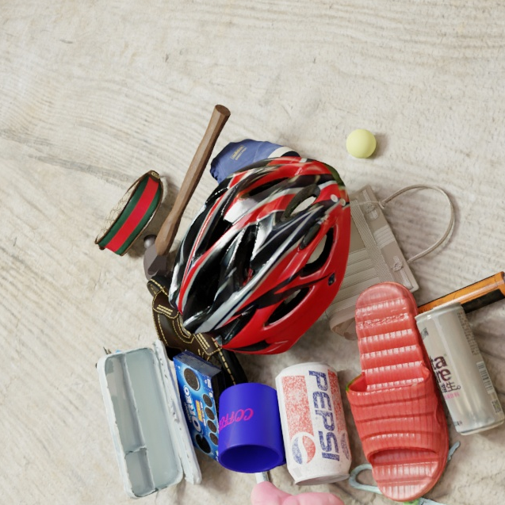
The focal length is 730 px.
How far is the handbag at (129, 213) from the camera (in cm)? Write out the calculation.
Edge pixels: (158, 173), (102, 249)
Physical span ≈ 16.3 cm
Span in pixels = √((158 − 102)² + (249 − 173)²) = 94 px
Depth = focal length × physical span / span in pixels = 730 × 16.3 / 94 = 126.6 cm
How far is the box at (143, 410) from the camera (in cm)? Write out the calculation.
Edge pixels: (130, 349), (164, 489)
Physical span ≈ 20.0 cm
Span in pixels = √((164 − 130)² + (489 − 349)²) = 144 px
Depth = focal length × physical span / span in pixels = 730 × 20.0 / 144 = 101.4 cm
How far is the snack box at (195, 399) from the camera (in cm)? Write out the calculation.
Edge pixels: (191, 352), (214, 459)
Physical span ≈ 15.0 cm
Span in pixels = √((214 − 191)² + (459 − 352)²) = 109 px
Depth = focal length × physical span / span in pixels = 730 × 15.0 / 109 = 100.5 cm
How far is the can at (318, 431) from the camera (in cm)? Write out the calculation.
Edge pixels: (305, 362), (322, 484)
Physical span ≈ 15.0 cm
Span in pixels = √((322 − 305)² + (484 − 362)²) = 123 px
Depth = focal length × physical span / span in pixels = 730 × 15.0 / 123 = 89.0 cm
